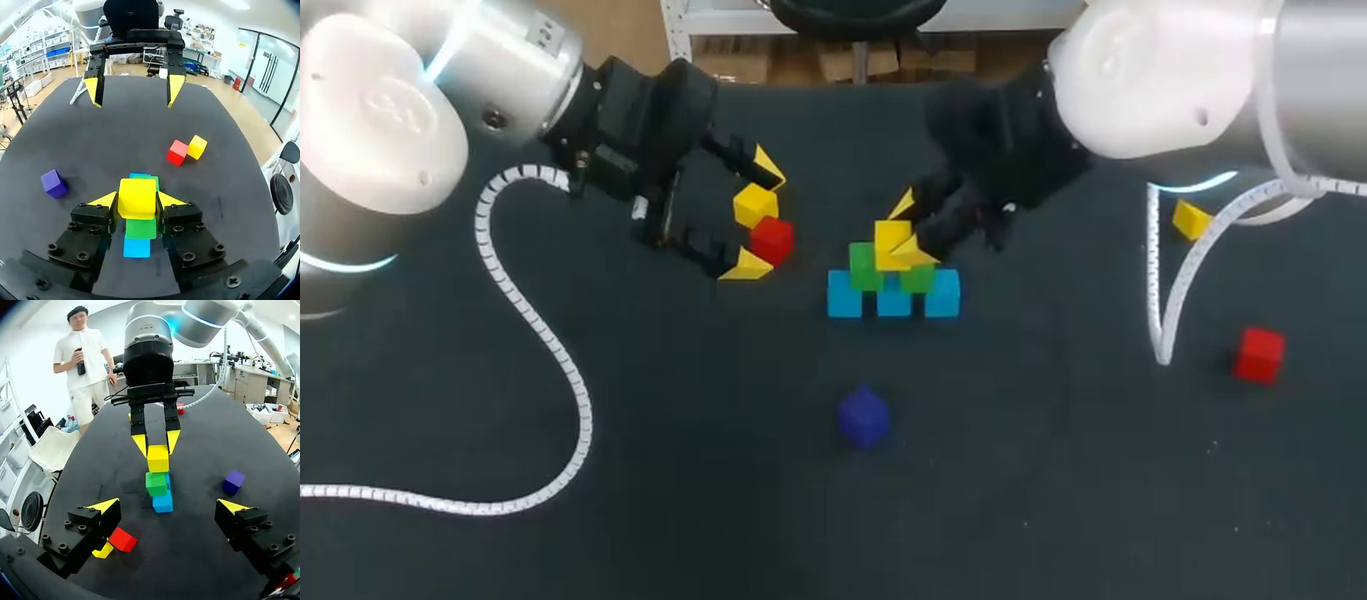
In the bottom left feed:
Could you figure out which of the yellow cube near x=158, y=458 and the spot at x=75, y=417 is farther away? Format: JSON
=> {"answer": "spot at x=75, y=417"}
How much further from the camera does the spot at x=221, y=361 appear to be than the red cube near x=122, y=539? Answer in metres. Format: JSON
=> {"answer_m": 1.600}
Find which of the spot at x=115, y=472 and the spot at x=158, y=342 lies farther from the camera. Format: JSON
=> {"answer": "spot at x=115, y=472"}
